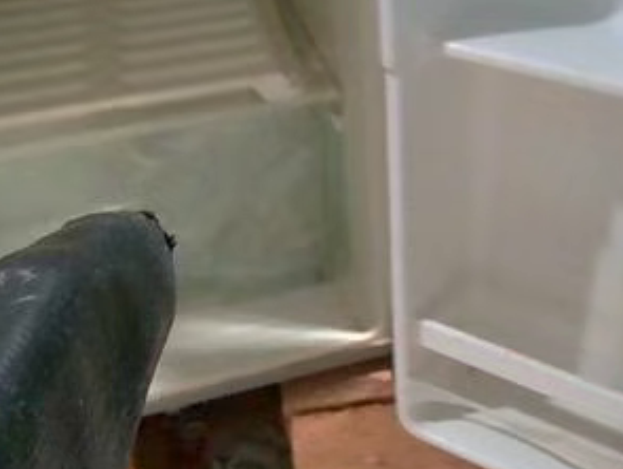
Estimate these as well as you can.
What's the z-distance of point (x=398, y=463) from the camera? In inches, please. 31.2
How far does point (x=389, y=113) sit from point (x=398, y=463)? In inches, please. 15.8
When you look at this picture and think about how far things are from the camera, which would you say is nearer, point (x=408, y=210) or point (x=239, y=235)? point (x=408, y=210)
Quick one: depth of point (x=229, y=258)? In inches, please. 33.7
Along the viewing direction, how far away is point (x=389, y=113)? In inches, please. 20.1
